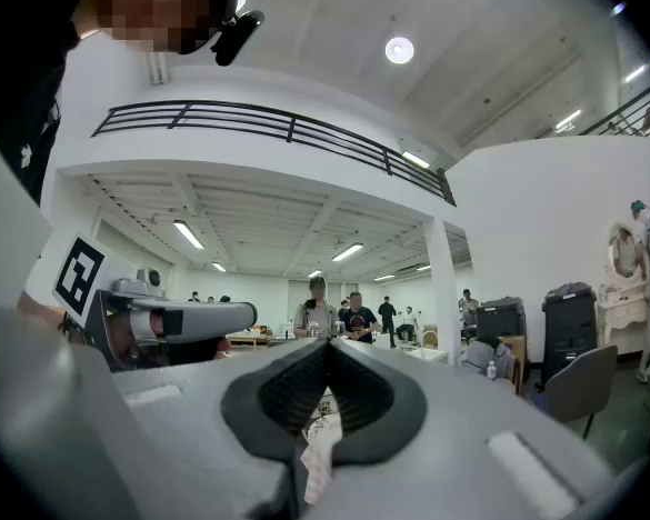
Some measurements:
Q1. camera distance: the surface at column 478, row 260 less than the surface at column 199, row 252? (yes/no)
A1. yes

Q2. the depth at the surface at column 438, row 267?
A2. about 202 cm

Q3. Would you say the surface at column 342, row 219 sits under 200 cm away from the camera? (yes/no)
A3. no

